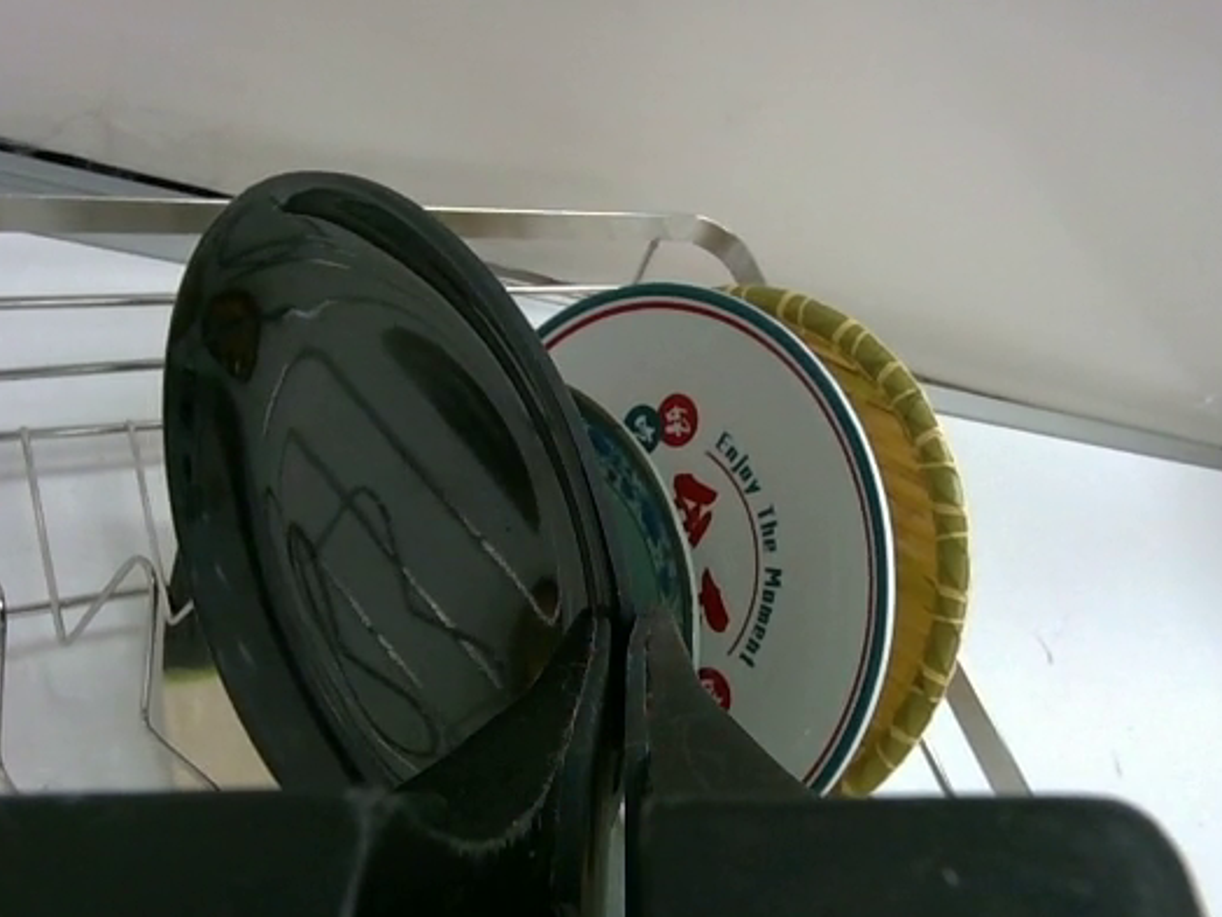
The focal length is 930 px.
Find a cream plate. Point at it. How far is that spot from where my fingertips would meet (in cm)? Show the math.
Where the fingertips would meet: at (627, 628), depth ~ 14.9 cm
Cream plate: at (752, 432), depth ~ 26.6 cm
Forward = object depth - fingertip depth = 26.6 - 14.9 = 11.7 cm
Right of the fingertips ~ 3.2 cm
Down from the fingertips ~ -4.1 cm
Total distance = sqrt(forward**2 + right**2 + down**2) = sqrt(11.7**2 + 3.2**2 + (-4.1)**2) = 12.8 cm
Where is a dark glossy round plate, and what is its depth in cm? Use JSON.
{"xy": [392, 547], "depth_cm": 18.3}
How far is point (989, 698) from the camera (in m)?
0.464
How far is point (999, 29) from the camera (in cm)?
39.7
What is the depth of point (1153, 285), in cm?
56.7
